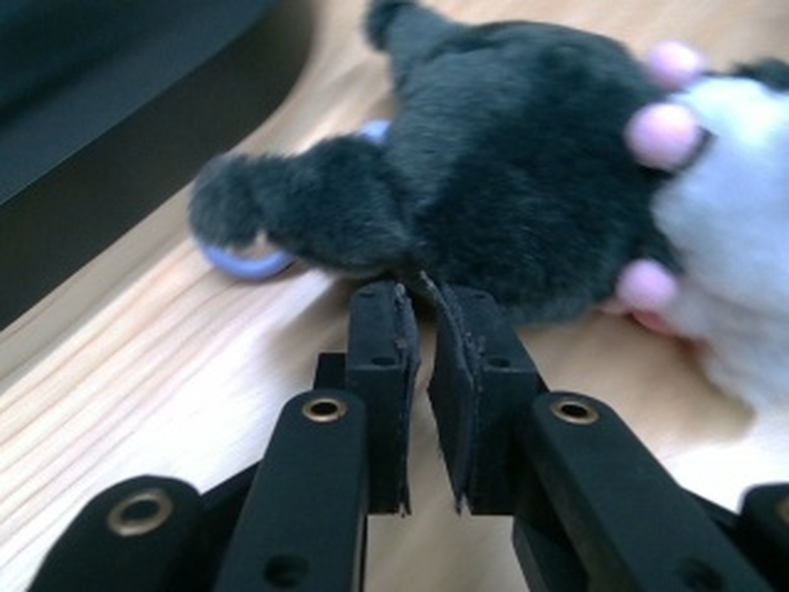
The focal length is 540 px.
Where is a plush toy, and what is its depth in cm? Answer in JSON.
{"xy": [777, 299], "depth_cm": 9.3}
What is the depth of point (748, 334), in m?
0.103
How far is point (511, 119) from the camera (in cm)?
10.4
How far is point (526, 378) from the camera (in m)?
0.071
